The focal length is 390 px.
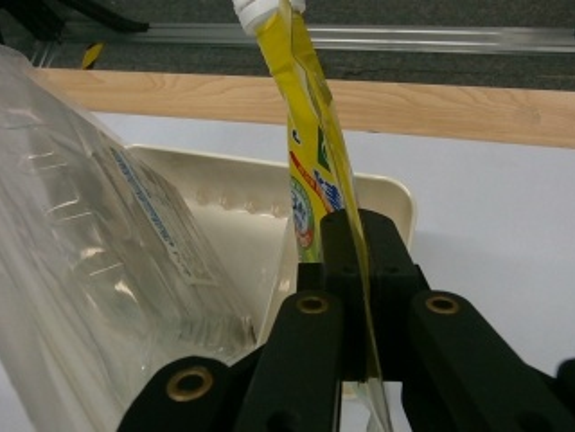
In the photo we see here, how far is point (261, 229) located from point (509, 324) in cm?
21.7

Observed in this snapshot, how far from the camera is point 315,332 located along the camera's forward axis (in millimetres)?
64

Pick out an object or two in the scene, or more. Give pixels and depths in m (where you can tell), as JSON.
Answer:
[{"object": "pouch", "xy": [313, 135]}, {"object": "tray", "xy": [389, 193], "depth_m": 0.259}]

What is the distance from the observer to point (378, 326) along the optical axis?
0.078 metres

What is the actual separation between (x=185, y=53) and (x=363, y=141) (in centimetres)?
111.6

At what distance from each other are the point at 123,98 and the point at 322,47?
2.778 feet

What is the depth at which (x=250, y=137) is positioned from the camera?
393mm

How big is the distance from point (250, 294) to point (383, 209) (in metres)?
0.138

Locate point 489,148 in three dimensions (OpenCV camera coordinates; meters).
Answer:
(0.180, -0.060, 0.333)

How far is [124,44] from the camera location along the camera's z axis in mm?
1374

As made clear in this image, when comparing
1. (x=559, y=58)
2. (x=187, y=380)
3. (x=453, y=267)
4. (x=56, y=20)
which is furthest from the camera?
(x=56, y=20)

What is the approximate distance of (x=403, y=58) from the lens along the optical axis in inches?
43.54

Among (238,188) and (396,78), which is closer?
(238,188)

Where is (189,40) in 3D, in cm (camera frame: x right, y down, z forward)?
(-31.6, -57.0, 129.4)

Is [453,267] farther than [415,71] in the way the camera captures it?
No

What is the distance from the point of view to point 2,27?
1.516 metres

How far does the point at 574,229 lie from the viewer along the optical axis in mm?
296

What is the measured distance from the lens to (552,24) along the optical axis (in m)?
1.022
